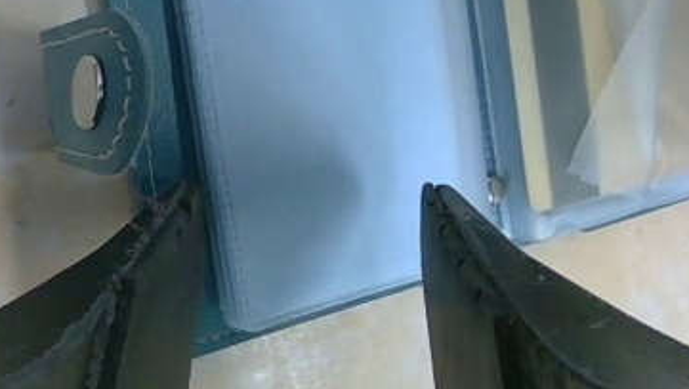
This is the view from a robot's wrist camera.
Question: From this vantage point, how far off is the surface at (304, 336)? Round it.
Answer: I'd say 7 inches.

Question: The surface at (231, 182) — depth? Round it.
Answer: Its depth is about 6 inches.

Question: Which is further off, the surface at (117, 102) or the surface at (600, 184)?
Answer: The surface at (600, 184) is further away.

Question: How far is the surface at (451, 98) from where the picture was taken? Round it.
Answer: It's about 7 inches away.

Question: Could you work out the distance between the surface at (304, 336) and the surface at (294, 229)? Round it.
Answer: approx 1 inch

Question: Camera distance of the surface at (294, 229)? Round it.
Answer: The surface at (294, 229) sits about 6 inches away.

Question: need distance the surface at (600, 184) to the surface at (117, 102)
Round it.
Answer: It's about 4 inches.

